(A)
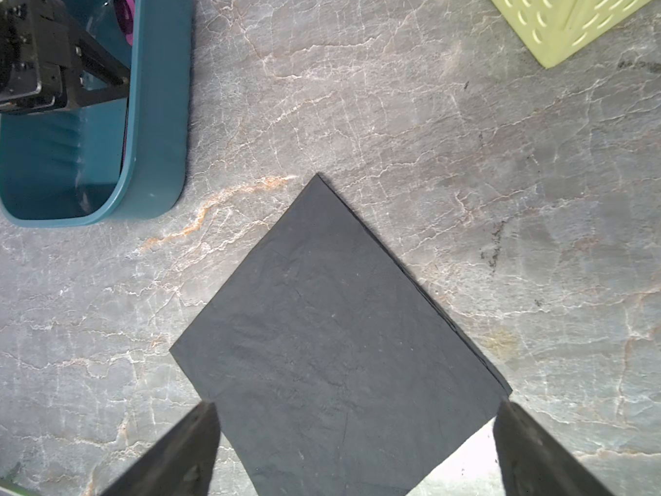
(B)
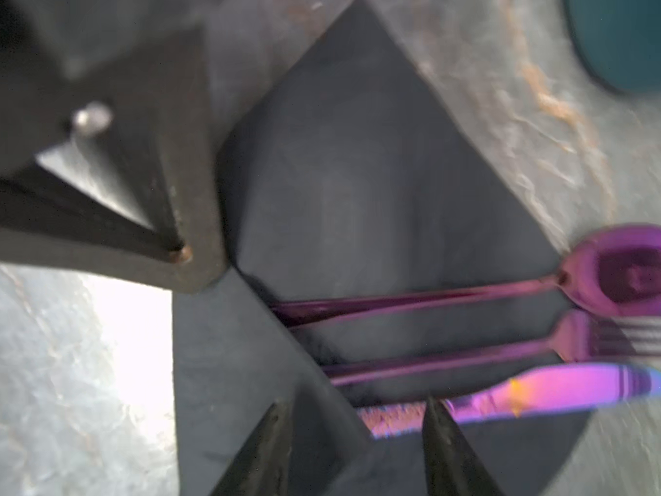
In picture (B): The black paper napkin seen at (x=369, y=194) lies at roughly 12.8 centimeters from the camera.
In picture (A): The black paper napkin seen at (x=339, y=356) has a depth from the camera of 24.6 centimeters.
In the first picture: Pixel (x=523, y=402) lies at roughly 20.1 centimeters from the camera.
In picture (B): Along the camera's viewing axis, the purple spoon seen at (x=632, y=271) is 12.5 centimeters out.
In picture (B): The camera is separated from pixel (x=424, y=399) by 13.7 centimeters.
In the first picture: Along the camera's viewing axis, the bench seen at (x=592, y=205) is 18.8 centimeters out.
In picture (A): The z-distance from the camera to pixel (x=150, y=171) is 25.8 centimeters.
